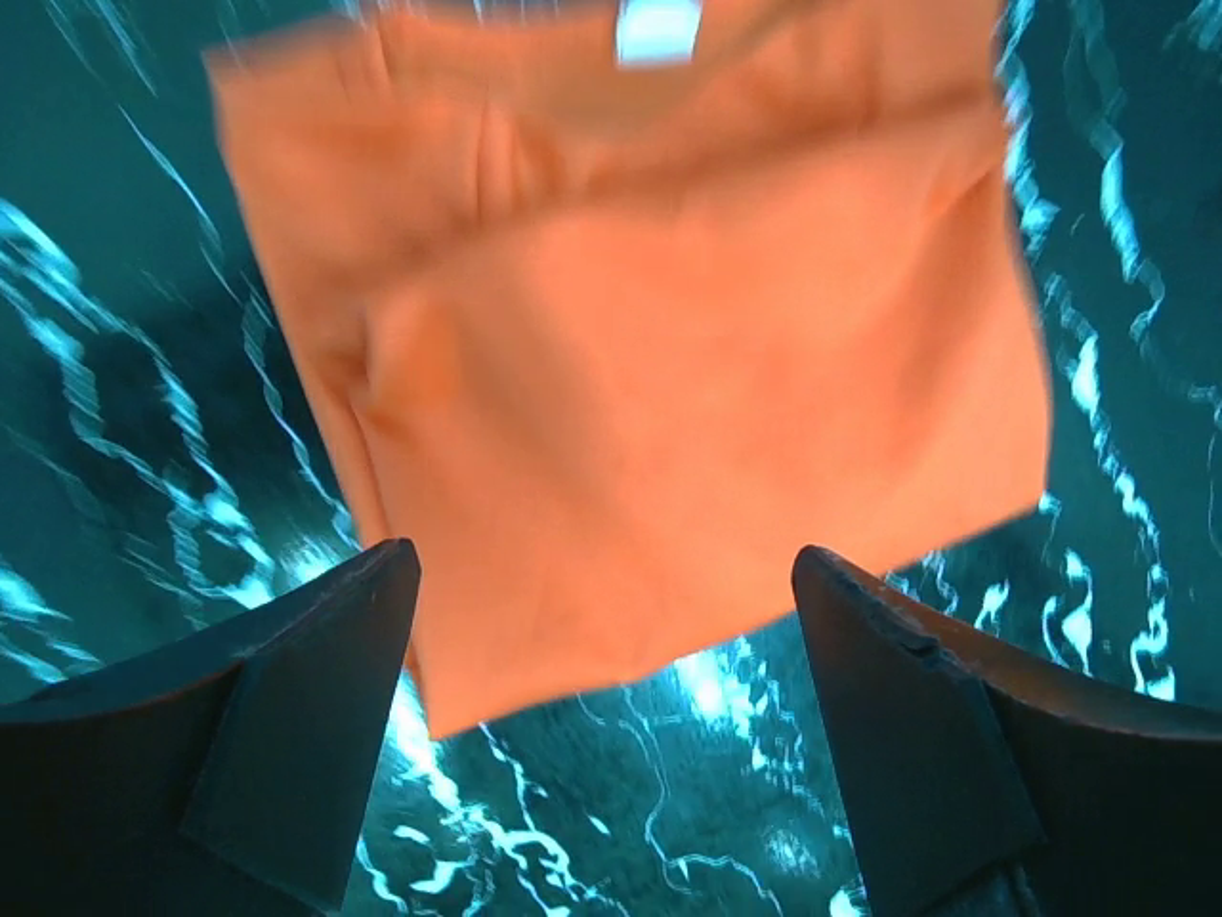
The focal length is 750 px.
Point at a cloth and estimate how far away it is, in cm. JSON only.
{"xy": [638, 333], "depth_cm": 22.5}
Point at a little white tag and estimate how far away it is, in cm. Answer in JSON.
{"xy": [655, 29], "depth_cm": 23.6}
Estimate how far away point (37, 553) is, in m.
0.227
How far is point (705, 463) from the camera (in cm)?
23.7
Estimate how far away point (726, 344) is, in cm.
23.4
